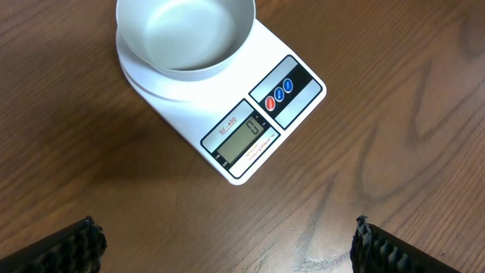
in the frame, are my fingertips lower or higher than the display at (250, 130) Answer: Lower
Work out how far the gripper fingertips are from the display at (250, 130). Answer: Approx. 18.5cm
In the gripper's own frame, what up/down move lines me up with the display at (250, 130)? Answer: Down 3.4cm
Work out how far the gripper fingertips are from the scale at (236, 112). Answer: Approx. 19.0cm
